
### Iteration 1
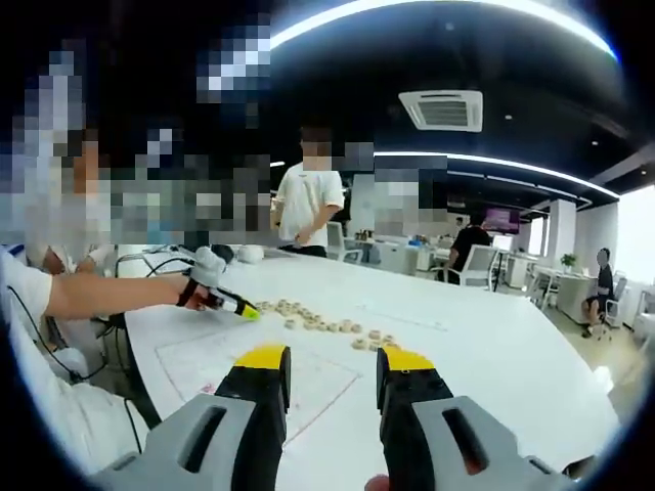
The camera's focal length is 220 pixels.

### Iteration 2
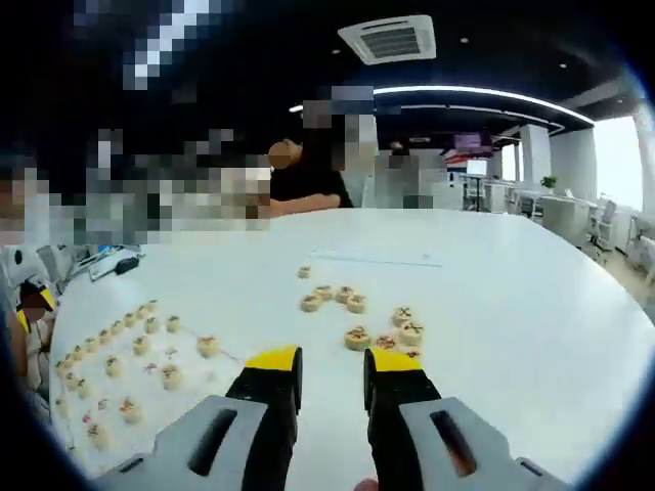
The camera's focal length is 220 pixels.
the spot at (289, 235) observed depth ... 61.8 centimeters
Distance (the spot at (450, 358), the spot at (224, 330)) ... 24.3 centimeters
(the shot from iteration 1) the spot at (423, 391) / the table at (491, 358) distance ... 45.6 centimeters
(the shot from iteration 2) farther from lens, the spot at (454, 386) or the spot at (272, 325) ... The spot at (272, 325)
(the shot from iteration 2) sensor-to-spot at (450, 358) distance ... 15.3 centimeters
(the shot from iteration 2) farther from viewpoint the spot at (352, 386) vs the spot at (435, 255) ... The spot at (435, 255)
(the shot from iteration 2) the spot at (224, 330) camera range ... 22.0 centimeters
